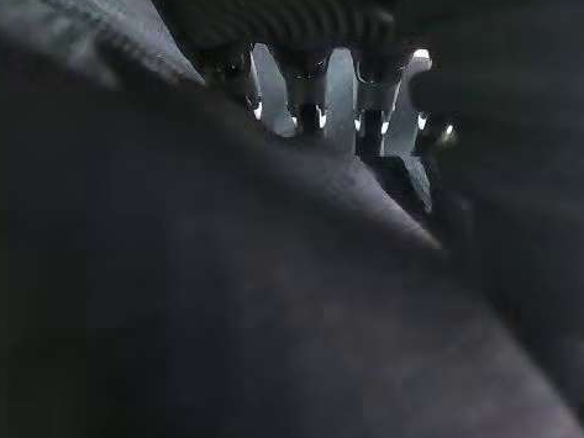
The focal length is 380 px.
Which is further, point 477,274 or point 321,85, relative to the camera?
point 321,85

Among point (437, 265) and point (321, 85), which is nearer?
point (437, 265)

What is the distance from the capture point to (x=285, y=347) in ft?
0.206

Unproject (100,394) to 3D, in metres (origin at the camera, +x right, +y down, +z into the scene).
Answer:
(-0.029, 0.027, 0.060)

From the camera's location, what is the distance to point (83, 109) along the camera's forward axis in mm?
88

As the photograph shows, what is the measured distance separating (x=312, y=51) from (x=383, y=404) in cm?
7.4

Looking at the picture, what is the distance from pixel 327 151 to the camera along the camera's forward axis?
3.84 inches

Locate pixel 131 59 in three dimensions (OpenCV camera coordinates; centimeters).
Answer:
(-3.8, -3.8, 10.1)

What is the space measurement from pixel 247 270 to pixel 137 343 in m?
0.021

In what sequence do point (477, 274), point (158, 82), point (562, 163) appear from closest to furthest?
1. point (562, 163)
2. point (477, 274)
3. point (158, 82)

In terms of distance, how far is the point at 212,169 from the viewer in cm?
8.2

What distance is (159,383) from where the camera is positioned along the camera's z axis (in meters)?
0.061

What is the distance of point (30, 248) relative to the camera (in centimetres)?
7.3

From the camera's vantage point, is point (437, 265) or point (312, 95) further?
point (312, 95)

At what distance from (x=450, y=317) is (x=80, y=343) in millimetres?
62

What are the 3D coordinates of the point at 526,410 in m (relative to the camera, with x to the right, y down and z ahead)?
(0.039, 0.032, 0.058)

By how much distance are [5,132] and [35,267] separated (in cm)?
3.0

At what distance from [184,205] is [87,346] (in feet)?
0.096

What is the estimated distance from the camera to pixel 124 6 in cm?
15.9

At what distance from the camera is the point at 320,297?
67mm

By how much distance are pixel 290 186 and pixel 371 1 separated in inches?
1.38

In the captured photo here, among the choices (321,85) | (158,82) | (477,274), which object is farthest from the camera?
(321,85)

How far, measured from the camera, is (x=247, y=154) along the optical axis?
8.5cm
